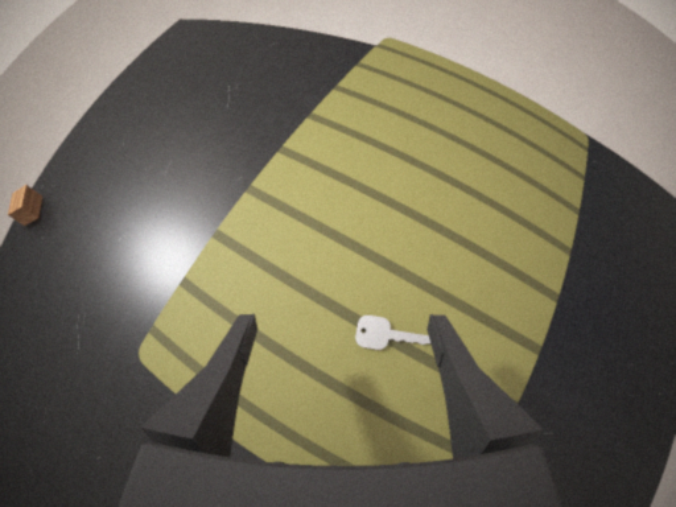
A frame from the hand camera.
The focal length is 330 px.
Q1. Horizontal alignment with the key requires moving which way, left or right?
A1. Right

Q2. How far off is the block from the hand's fingertips? A rough figure will do.
A2. 0.37 m

Q3. How much approach distance remains between the fingertips and the key? A rough figure will do.
A3. 0.04 m

Q4. Please estimate the fingertips' distance from the spot at pixel 375,325. A rough figure will do.
A4. 0.06 m

